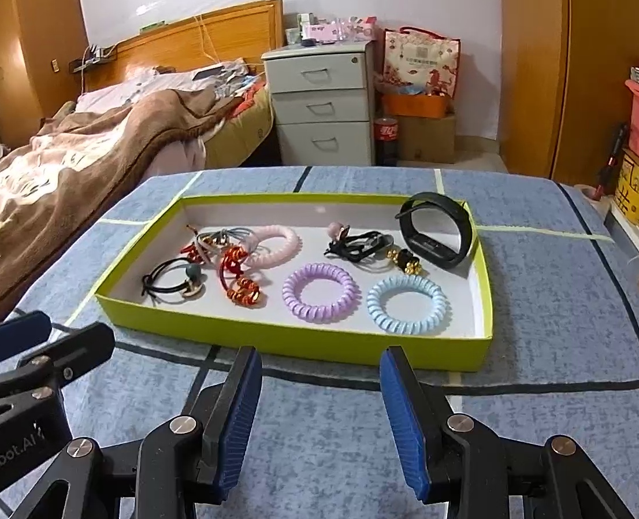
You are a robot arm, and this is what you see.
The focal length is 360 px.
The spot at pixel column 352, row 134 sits 1.4 m from the camera.
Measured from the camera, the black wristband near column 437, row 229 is 0.3 m away.
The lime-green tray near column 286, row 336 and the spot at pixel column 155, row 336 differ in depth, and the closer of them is the lime-green tray near column 286, row 336.
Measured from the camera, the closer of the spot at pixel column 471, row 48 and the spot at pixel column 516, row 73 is the spot at pixel column 516, row 73.
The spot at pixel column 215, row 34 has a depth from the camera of 1.5 m.
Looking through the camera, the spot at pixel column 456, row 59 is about 1.3 m away.
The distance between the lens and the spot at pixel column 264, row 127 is 1.3 m.
